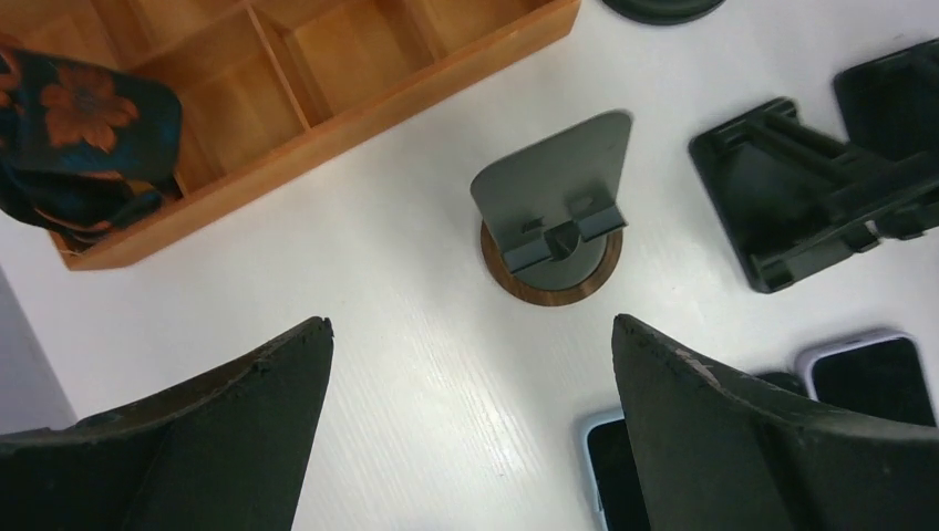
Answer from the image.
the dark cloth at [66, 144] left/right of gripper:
Left.
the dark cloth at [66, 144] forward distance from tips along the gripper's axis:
10.9 cm.
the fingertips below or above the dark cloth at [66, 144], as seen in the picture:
Below.
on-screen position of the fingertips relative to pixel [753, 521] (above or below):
Above.
